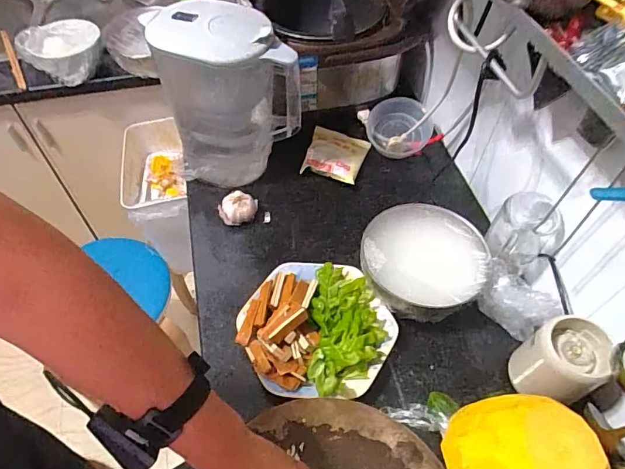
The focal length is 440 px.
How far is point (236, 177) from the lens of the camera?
2.540 ft

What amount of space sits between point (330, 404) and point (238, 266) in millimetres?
280

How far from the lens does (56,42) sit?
91.9 centimetres

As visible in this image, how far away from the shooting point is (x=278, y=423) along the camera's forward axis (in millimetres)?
504

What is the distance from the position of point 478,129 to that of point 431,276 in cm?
31.6

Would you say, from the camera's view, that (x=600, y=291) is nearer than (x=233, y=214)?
Yes

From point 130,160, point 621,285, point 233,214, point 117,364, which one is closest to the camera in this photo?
point 117,364

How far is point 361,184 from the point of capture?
32.00 inches

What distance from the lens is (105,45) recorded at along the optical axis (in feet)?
3.04

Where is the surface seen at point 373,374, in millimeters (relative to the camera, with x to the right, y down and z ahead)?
(76, 178, 557)

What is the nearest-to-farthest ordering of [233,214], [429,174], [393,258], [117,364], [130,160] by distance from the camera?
[117,364] → [393,258] → [233,214] → [429,174] → [130,160]

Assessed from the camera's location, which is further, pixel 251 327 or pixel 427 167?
pixel 427 167

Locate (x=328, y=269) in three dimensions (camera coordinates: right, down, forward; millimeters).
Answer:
(23, 51, 646)

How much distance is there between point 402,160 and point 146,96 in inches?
23.64

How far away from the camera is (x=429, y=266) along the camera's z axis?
60.0 centimetres

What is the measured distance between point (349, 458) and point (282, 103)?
513mm

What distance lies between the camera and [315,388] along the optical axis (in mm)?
544

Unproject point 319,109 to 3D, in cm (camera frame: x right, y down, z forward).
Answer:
(1.3, -23.3, 84.0)

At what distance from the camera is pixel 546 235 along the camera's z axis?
588mm

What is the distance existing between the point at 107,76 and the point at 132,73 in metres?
0.06

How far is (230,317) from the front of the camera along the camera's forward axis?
634mm

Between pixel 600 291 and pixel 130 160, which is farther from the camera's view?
pixel 130 160

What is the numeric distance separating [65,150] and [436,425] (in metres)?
1.06
